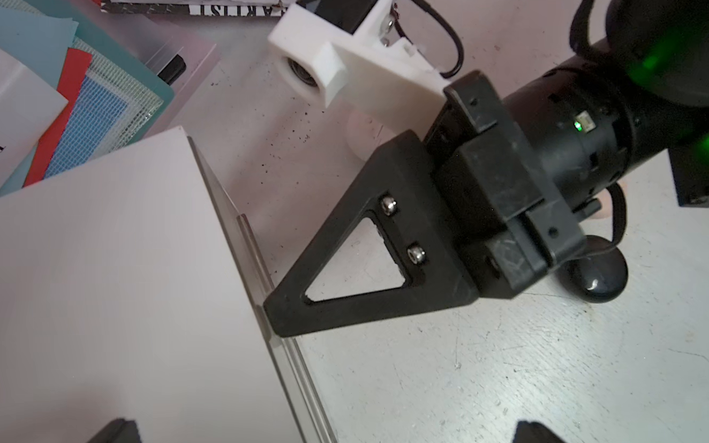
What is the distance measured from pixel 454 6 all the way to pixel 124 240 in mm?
355

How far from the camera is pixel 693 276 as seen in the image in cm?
29.9

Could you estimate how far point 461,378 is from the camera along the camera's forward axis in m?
0.260

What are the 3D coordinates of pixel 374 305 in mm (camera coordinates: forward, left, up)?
(139, -7, -31)

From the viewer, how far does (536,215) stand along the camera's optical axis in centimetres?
11.2

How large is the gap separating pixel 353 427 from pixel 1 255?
0.698 feet

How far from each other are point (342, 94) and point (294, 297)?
98 millimetres

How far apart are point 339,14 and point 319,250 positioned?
94 millimetres

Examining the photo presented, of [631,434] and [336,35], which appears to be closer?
[336,35]

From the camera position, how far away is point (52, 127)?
0.817 feet

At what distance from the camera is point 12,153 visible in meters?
0.230

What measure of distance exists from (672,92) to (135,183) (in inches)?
7.93

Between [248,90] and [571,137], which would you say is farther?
[248,90]

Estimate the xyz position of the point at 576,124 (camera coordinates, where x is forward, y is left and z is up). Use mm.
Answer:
(139, -83, 34)

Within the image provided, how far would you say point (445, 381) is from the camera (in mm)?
258

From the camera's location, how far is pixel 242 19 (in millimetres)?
335

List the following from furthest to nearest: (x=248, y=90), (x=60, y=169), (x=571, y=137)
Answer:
(x=248, y=90) > (x=60, y=169) > (x=571, y=137)

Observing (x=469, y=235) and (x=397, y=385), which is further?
(x=397, y=385)

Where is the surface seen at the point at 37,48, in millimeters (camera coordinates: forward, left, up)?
(260, 233, 118)

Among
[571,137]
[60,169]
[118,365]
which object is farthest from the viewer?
[60,169]

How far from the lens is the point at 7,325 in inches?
4.49

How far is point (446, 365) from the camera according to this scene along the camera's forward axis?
0.859ft

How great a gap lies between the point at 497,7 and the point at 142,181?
1.195 feet
